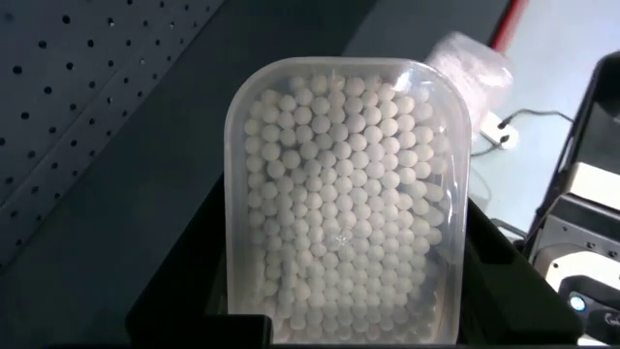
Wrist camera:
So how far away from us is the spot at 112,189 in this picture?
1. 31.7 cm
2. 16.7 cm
1
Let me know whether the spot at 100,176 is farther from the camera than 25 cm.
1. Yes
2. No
1
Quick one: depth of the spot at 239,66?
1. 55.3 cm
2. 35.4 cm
2
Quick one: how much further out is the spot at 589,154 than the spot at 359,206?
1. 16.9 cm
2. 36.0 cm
2
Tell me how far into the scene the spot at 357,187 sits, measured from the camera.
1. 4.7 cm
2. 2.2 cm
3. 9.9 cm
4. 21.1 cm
3
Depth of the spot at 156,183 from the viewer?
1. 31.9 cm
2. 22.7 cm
1
